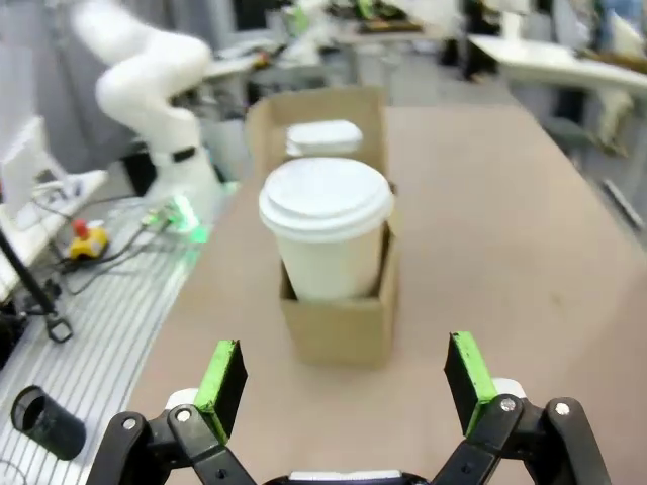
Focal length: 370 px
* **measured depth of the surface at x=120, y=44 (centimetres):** 56.6
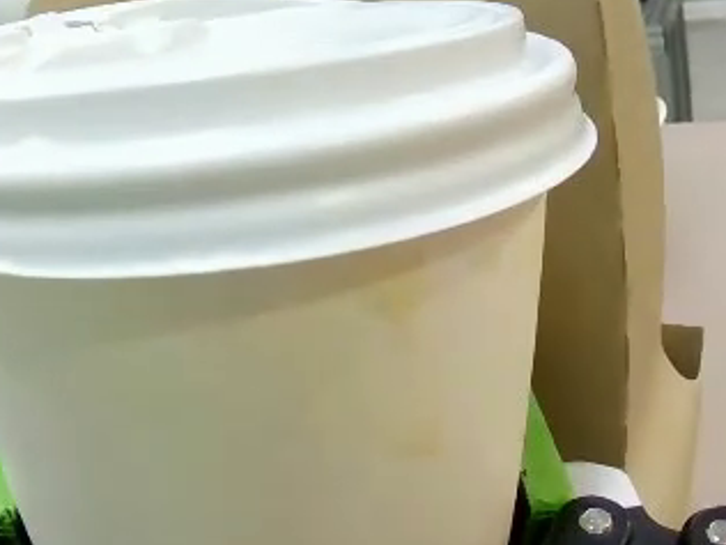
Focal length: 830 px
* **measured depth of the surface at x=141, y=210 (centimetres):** 6.0
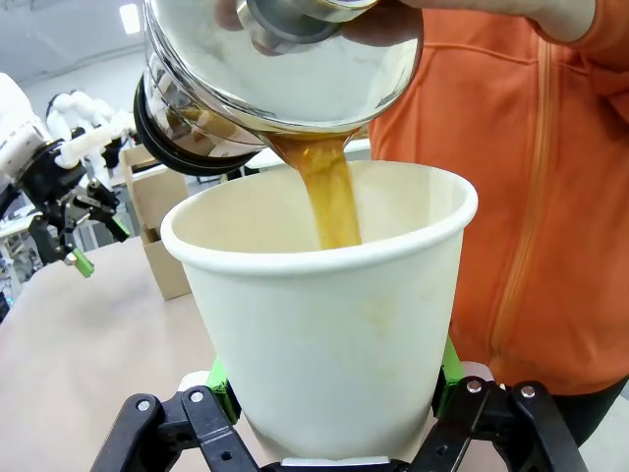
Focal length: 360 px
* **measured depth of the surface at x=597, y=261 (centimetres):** 19.9
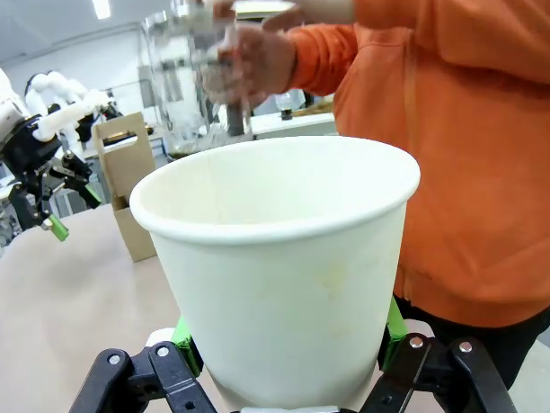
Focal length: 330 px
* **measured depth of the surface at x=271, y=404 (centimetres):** 9.4
